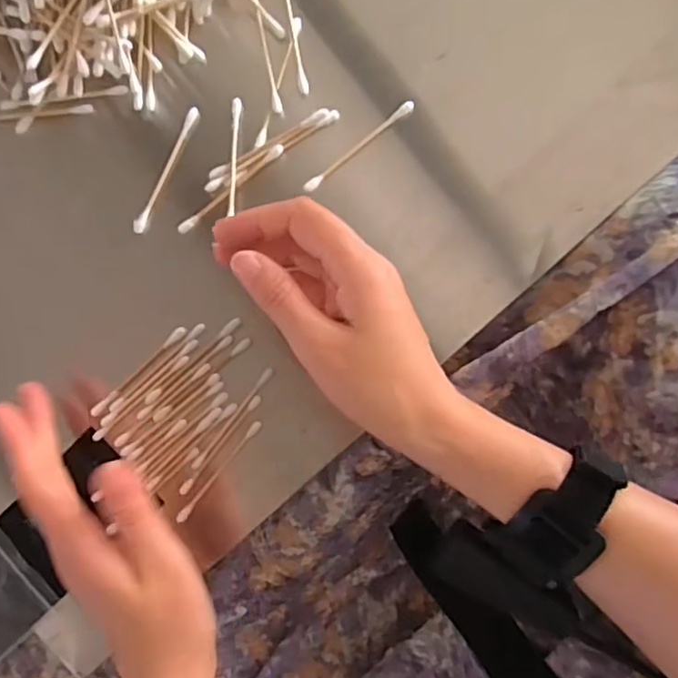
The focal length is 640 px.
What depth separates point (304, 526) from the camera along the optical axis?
1.315 ft

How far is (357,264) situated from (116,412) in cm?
16.8

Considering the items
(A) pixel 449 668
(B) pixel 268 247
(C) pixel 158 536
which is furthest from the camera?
(A) pixel 449 668

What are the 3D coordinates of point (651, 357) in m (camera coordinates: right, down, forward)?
(0.153, 0.011, 0.327)

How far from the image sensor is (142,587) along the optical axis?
274 mm

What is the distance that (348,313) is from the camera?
0.931ft

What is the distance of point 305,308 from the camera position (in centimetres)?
28.6

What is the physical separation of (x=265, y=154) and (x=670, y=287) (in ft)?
0.707

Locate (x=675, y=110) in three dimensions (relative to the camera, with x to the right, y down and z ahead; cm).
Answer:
(17.6, -11.8, 36.0)

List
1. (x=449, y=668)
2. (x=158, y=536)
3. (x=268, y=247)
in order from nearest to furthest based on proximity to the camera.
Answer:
(x=158, y=536) < (x=268, y=247) < (x=449, y=668)

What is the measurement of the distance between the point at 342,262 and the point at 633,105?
0.201 meters

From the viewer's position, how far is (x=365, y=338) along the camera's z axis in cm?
28.2

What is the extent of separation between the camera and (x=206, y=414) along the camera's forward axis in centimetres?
35.4

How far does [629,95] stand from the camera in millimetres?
371

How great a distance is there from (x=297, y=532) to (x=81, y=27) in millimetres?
307

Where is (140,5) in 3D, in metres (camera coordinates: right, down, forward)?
(-0.101, -0.166, 0.332)

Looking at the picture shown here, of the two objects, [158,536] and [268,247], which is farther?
[268,247]

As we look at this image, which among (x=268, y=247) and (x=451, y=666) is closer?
(x=268, y=247)

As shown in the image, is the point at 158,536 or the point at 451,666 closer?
the point at 158,536

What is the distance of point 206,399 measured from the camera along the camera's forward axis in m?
0.355

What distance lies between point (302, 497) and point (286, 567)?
5.1 cm

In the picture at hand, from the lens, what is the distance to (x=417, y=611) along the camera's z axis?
461 mm

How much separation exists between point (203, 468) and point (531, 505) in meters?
0.175
